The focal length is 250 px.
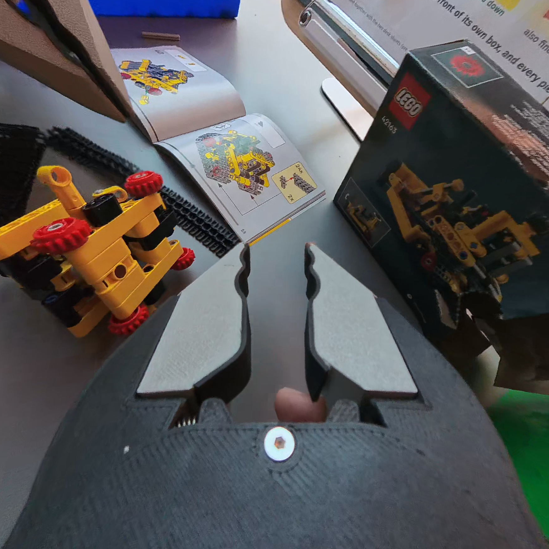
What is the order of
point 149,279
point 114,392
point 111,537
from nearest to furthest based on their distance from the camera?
point 111,537 < point 114,392 < point 149,279

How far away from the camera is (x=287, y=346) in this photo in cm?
16.7

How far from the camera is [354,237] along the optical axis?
0.736 feet

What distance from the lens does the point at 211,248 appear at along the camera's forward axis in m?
0.182

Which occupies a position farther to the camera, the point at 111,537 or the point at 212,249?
the point at 212,249

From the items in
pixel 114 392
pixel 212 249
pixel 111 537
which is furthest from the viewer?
pixel 212 249

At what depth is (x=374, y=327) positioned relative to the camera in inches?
3.21

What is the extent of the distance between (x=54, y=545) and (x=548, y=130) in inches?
7.95

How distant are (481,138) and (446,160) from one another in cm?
1.9

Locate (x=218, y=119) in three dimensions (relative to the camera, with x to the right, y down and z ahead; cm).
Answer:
(-5.3, -14.7, 23.8)

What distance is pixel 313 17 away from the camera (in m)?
0.216

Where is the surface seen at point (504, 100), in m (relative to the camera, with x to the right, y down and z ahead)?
(0.108, -0.082, 0.116)

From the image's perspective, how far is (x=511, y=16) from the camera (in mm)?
161

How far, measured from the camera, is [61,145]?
0.184m

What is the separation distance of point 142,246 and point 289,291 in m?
0.099

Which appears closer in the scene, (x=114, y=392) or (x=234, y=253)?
(x=114, y=392)

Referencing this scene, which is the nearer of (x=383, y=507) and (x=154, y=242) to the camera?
(x=383, y=507)

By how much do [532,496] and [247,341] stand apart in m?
0.151

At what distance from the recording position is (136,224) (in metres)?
0.121

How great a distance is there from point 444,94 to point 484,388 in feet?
0.671

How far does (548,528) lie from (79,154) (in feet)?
1.056

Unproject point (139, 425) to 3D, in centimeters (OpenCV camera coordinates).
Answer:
(-3.0, 3.4, 5.7)

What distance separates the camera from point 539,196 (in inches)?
4.05
